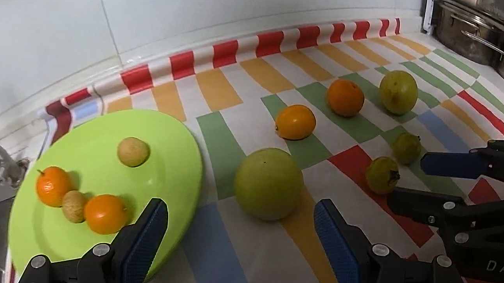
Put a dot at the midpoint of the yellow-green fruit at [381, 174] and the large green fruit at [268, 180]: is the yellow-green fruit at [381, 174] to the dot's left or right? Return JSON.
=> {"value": "right"}
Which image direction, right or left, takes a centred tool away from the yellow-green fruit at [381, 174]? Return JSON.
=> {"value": "left"}
